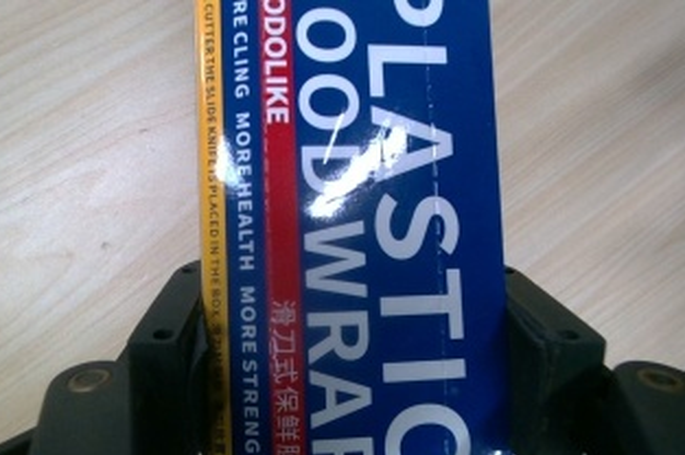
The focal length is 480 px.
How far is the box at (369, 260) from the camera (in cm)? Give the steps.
Real size ≈ 5.2 cm
Endpoints: (204, 265), (502, 257)
Size in the image = √((502 − 204)² + (265 − 257)²) = 298 px
Distance from the camera = focal length × real size / size in the image = 480 × 5.2 / 298 = 8.4 cm
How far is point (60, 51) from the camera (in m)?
0.19
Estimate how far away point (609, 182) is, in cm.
24.7
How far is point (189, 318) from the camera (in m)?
0.08
